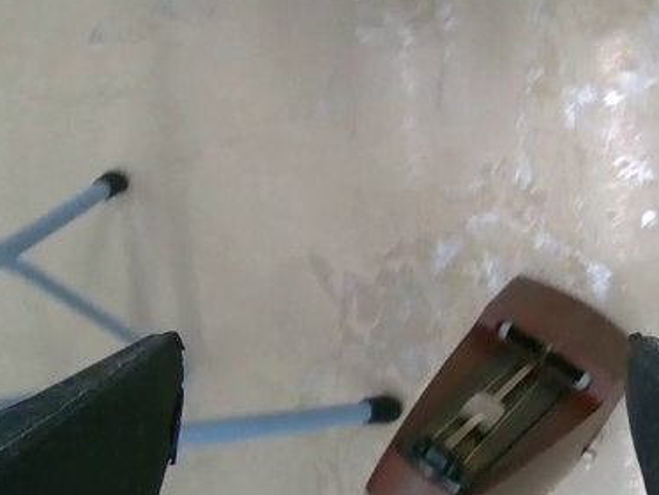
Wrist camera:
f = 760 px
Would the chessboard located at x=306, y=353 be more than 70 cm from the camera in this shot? I don't see any chessboard in this image.
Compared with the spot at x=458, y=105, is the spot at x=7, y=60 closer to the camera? No
